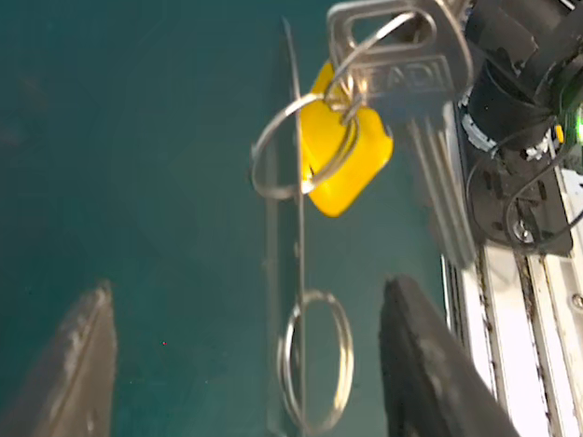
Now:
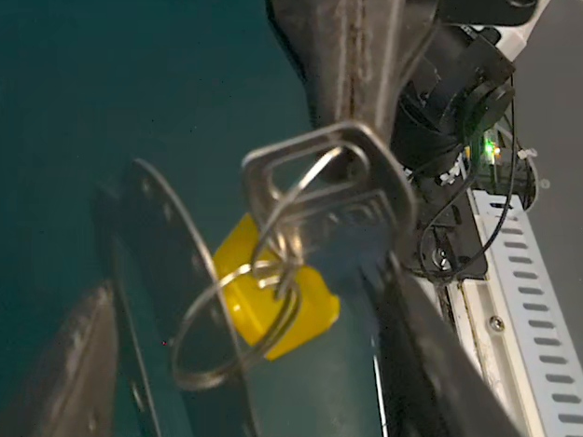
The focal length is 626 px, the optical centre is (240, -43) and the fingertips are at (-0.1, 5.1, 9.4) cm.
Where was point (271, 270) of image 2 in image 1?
[339, 101]
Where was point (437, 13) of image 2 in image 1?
out of view
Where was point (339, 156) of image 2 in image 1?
[411, 19]
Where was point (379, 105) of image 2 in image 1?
out of view
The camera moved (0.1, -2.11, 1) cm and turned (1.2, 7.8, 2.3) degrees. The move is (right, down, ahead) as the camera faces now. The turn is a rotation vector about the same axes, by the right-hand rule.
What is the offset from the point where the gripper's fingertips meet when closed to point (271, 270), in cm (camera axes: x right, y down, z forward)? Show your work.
In image 1: (339, 101)
Lens distortion: small, but non-square pixels can throw off triangulation
Estimated depth: about 9.9 cm
Right of the camera: about 0.5 cm
Down from the camera: about 4.6 cm
From the fingertips = (right, down, depth) - fingertips = (0.5, 4.6, 9.9) - (-0.1, 5.1, 9.4) = (0.6, -0.5, 0.5) cm
Between the fingers? maybe
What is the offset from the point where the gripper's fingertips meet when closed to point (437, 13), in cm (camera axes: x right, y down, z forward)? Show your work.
In image 1: out of view, so can't triangulate
Estimated depth: about 14.3 cm
Right of the camera = (x - centre x) * depth / focal length = (437 - 240) * 14.3 / 626 = 4.5 cm
Down from the camera = (y - centre y) * depth / focal length = (13 - (-43)) * 14.3 / 626 = 1.3 cm
From the fingertips = (right, down, depth) - fingertips = (4.5, 1.3, 14.3) - (-0.1, 5.1, 9.4) = (4.6, -3.8, 4.9) cm
Between the fingers? no
